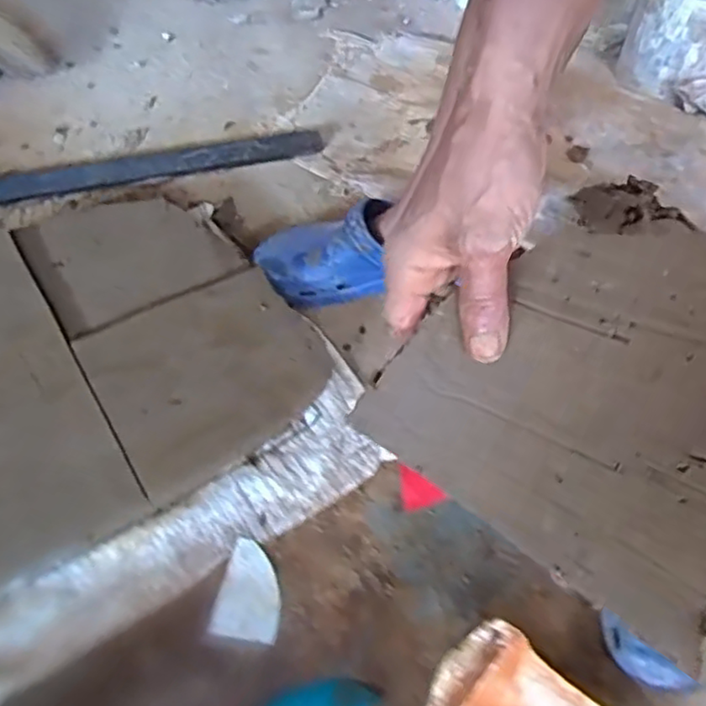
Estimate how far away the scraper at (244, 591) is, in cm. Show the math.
Opposite edges: (254, 540), (228, 639)
Real span: about 8.9 cm
Apparent span = sqrt((254 - 228)^2 + (639 - 540)^2) = 102 px
Focal length: about 650 px
Depth = focal length * real span / apparent span = 650 * 8.9 / 102 = 56.7 cm
